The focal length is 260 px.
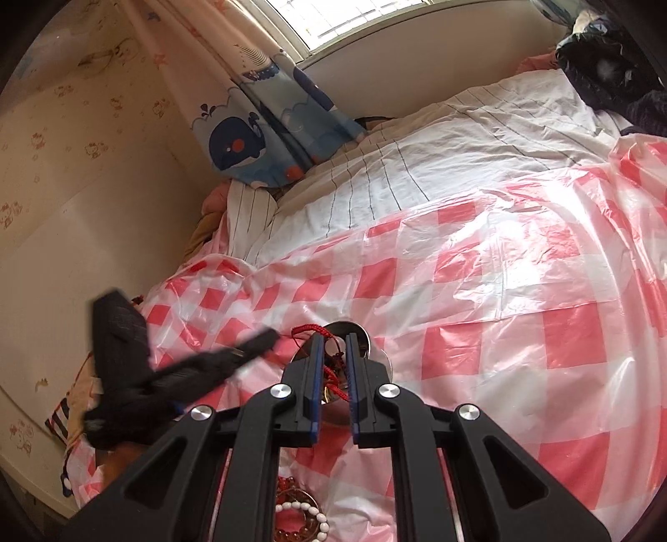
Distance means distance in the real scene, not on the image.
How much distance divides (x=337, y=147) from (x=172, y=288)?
27.68 inches

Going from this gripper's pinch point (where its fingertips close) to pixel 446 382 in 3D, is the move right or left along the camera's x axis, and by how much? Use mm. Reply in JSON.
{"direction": "right", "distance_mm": 88}

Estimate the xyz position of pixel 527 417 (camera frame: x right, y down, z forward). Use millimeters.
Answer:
(132, 95, 120)

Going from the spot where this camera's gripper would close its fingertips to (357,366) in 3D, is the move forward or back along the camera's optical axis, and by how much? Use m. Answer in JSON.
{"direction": "back", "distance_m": 0.035}

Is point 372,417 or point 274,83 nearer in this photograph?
point 372,417

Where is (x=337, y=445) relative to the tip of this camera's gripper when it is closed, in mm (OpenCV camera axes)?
(1, 116, 71)

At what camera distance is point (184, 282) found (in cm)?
57.4

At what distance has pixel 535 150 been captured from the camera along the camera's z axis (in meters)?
0.329

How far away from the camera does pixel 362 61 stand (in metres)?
0.693

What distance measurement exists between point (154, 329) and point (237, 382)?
0.294m

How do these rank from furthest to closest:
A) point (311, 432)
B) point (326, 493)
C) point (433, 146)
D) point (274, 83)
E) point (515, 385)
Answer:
point (274, 83) > point (433, 146) > point (326, 493) > point (515, 385) > point (311, 432)

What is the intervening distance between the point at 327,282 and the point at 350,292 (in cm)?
5.7

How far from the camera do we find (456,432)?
0.202 ft

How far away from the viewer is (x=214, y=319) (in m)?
0.528

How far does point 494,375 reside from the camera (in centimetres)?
15.7

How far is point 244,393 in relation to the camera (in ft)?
0.916

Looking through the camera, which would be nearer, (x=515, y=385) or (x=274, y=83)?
(x=515, y=385)

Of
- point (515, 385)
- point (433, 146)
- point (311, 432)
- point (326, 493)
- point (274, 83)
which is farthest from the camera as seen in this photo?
point (274, 83)

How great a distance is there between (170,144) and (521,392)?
5.012 feet

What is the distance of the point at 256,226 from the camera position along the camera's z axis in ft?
2.524

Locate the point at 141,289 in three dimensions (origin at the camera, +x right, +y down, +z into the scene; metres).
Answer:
(-0.730, 0.039, 0.763)

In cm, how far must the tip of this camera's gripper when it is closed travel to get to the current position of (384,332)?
15.7

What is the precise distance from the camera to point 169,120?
0.908 metres

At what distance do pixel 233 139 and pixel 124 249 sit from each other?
1.970 ft

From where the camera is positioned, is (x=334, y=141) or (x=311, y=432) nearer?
(x=311, y=432)

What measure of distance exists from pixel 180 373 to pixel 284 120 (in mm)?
890

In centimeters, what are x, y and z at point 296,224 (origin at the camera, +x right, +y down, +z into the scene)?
(-11.1, -15.6, 71.0)
